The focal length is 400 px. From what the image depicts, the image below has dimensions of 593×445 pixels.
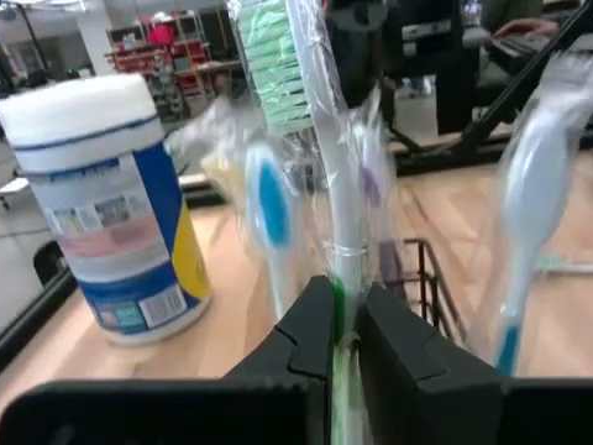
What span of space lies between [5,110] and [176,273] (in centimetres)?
16.9

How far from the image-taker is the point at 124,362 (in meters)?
0.344

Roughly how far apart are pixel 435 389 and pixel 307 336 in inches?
0.98

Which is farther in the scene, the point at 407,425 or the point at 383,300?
the point at 383,300

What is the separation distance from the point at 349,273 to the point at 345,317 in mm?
10

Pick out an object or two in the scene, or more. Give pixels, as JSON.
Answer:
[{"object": "wrapped toothbrush", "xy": [337, 267]}]

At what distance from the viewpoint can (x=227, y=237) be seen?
535 millimetres

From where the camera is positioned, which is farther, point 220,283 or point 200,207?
point 200,207

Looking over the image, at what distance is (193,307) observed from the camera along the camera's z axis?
0.368 metres

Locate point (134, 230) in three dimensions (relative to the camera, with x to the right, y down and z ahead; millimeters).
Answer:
(-124, 6, 309)

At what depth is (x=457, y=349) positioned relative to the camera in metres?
0.067

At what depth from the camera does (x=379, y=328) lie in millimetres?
76

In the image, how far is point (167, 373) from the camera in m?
0.323

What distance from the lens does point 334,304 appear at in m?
0.091

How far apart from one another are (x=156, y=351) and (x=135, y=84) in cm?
22.1

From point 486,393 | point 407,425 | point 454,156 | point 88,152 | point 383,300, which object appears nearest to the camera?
point 486,393

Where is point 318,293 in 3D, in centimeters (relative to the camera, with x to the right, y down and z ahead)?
(0.5, 1.7, 9.5)

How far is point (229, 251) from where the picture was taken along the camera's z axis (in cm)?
49.9
